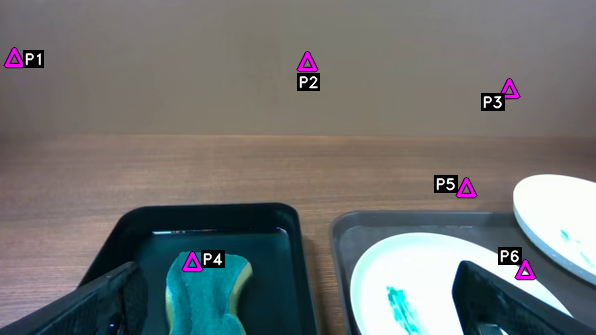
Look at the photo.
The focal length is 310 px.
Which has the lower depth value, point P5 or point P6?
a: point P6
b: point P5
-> a
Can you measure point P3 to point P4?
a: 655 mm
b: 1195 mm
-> a
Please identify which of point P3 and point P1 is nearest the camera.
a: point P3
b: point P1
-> b
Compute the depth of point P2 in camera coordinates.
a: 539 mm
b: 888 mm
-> a
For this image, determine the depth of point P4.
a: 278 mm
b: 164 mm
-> a
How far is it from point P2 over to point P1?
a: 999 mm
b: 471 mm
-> b
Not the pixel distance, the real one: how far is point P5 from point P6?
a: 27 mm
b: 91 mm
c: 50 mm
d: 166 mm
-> d
